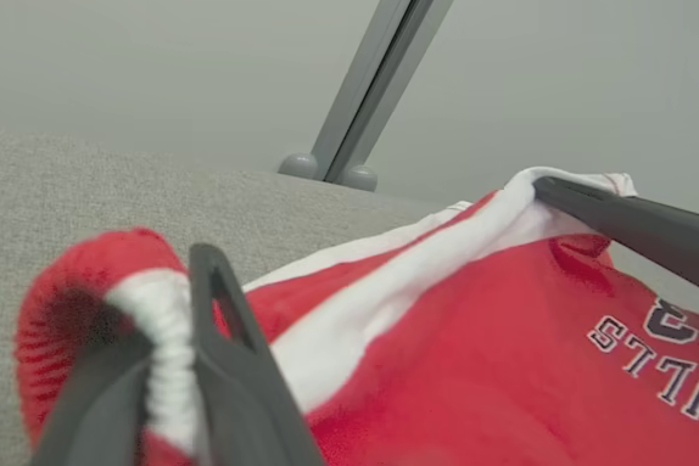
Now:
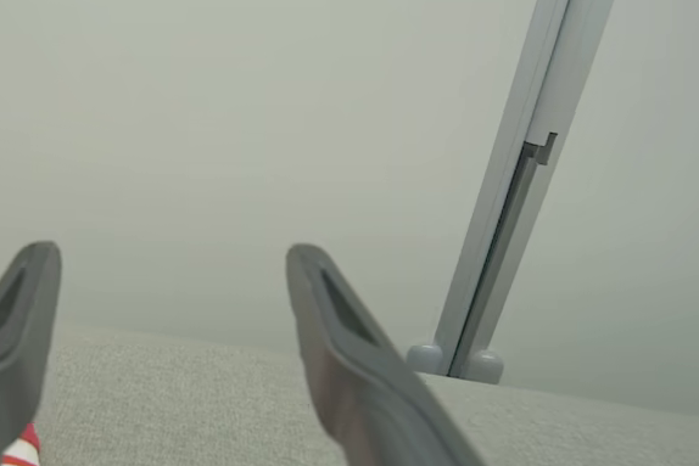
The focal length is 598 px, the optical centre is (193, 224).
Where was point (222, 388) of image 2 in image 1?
[50, 187]
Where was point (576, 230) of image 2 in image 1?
[484, 35]
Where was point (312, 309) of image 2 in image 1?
moved
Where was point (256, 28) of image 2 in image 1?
out of view
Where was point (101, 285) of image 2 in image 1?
out of view
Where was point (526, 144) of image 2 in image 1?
out of view
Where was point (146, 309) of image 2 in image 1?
out of view
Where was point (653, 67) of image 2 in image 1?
out of view
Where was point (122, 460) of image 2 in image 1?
out of view
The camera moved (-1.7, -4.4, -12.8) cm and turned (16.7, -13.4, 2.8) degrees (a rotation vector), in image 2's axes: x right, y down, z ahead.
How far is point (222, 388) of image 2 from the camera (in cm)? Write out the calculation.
Same point in image 1: (50, 187)
Lens distortion: small
Without the rotation = (50, 187) rotated by (-16.7, 13.4, -2.8) degrees = (194, 367)
Shift in x = 194 − 222 = -28 px
Pixels from centre = 194 − 193 = 1 px
Depth = (focal length × move right − pixels from centre × move ahead) ÷ shift = (598 × (-1.7) − 1 × (-12.8)) ÷ (-28) = (-1016.6 − (-12.8)) ÷ (-28) = -1003.8 ÷ (-28) = 35.9 cm
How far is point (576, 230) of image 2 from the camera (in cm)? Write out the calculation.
Same point in image 1: (484, 35)
Lens distortion: small
Without the rotation = (484, 35) rotated by (-16.7, 13.4, -2.8) degrees = (653, 183)
Shift in x = 653 − 576 = 77 px
Pixels from centre = 653 − 193 = 460 px
Depth = (focal length × move right − pixels from centre × move ahead) ÷ shift = (598 × (-1.7) − 460 × (-12.8)) ÷ 77 = (-1016.6 − (-5888)) ÷ 77 = 4871.4 ÷ 77 = 63.3 cm
